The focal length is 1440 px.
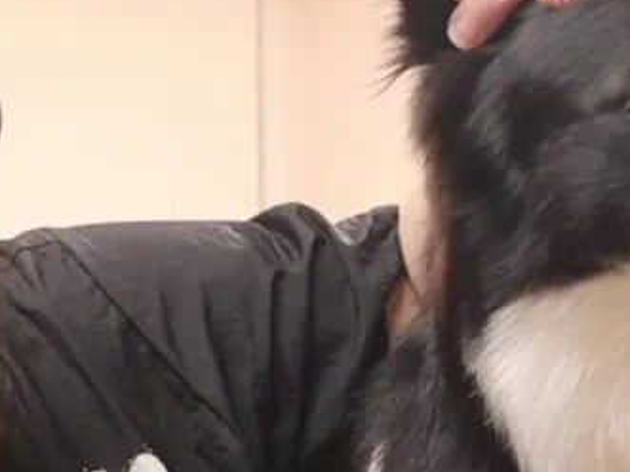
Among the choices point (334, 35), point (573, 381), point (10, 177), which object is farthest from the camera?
point (334, 35)

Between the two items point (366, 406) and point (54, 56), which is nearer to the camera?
point (366, 406)

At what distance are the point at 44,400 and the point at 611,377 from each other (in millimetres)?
428

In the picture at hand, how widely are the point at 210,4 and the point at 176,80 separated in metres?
0.20

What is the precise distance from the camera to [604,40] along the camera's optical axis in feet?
3.47

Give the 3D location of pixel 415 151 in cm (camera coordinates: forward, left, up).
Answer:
(121, -8, 7)

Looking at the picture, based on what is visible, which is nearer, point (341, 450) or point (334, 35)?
point (341, 450)

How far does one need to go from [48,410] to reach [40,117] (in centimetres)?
178

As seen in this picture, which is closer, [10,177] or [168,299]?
[168,299]

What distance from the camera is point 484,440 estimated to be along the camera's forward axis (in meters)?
1.06

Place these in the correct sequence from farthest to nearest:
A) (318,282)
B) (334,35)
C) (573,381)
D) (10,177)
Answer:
(334,35) → (10,177) → (318,282) → (573,381)

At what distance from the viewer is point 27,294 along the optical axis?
1153 mm

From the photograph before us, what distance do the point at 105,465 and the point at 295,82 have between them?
226 centimetres

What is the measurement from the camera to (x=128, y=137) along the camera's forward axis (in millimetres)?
2990

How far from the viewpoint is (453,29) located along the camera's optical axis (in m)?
1.10

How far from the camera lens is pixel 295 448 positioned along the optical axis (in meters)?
1.21

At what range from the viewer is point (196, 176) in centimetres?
314

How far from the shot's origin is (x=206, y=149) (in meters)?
3.16

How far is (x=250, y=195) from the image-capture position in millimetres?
3268

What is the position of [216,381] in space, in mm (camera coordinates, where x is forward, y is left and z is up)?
(1156, 80, -117)

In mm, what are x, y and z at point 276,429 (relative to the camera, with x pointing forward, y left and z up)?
(1205, 32, -162)

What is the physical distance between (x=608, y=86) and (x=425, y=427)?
0.29 m

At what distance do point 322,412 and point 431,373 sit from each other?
5.0 inches
